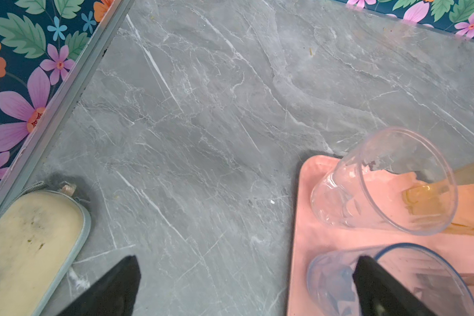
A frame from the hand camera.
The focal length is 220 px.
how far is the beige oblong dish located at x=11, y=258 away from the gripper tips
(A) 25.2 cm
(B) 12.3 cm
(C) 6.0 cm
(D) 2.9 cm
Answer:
(A) 25.2 cm
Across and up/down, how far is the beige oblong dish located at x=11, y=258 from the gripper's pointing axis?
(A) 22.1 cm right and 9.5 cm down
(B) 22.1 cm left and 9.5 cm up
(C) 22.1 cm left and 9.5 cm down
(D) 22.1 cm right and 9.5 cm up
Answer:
(C) 22.1 cm left and 9.5 cm down
